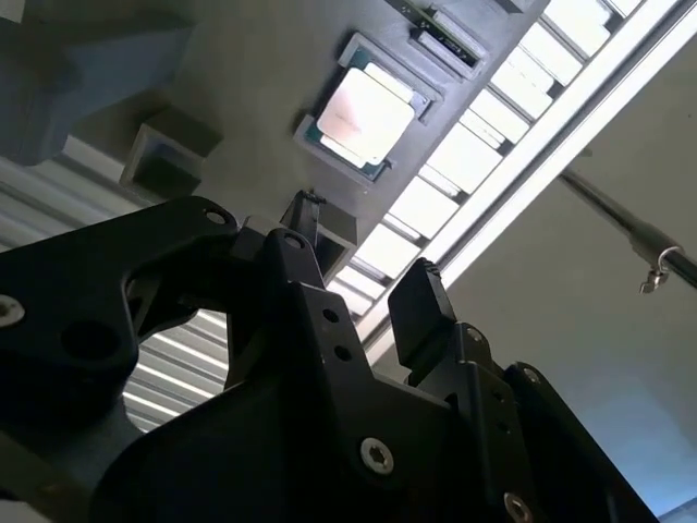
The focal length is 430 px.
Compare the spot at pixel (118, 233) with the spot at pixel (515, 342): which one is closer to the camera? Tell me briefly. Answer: Looks like the spot at pixel (118, 233).
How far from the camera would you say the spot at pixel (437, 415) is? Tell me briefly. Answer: Depth: 0.08 metres.
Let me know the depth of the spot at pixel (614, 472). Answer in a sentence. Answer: The camera is 0.09 metres from the spot at pixel (614, 472).
